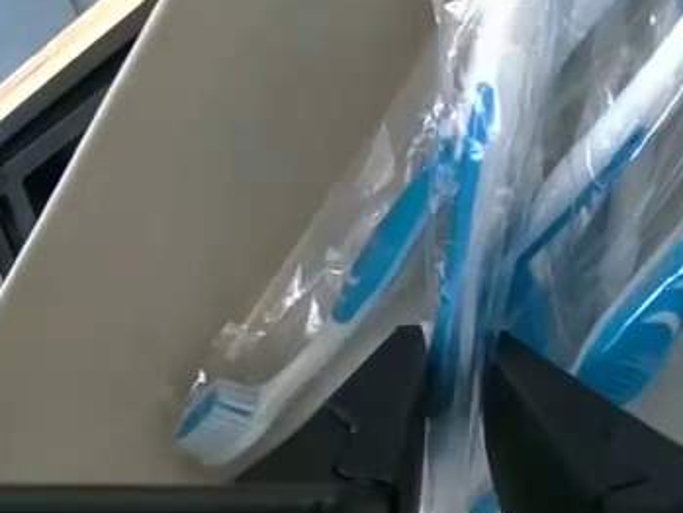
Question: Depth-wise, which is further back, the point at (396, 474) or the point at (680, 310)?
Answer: the point at (680, 310)

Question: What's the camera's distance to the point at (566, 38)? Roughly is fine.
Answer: 10 centimeters

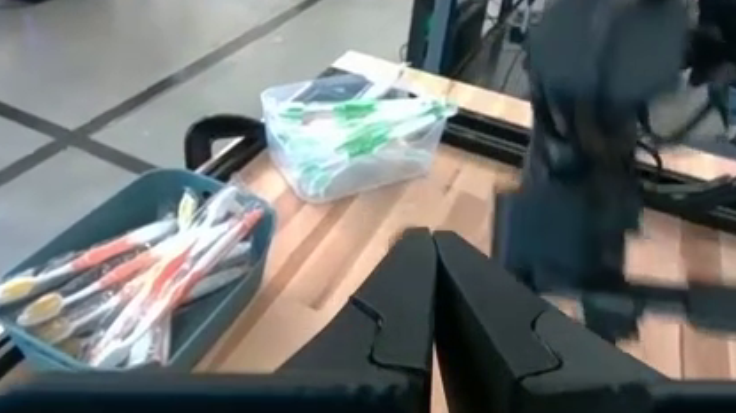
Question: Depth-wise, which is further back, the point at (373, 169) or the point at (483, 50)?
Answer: the point at (483, 50)

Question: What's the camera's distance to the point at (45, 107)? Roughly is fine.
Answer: 247 centimeters

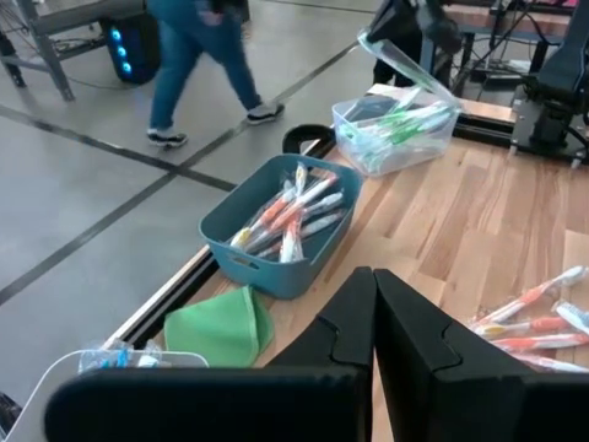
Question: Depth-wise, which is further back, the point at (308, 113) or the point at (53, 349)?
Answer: the point at (308, 113)

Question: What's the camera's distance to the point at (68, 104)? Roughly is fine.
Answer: 309 centimeters

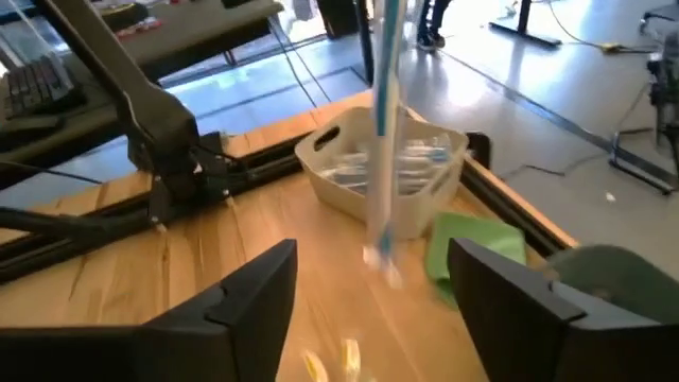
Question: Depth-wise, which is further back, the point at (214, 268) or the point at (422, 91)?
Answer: the point at (422, 91)

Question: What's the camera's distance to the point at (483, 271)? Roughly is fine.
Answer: 8 centimeters

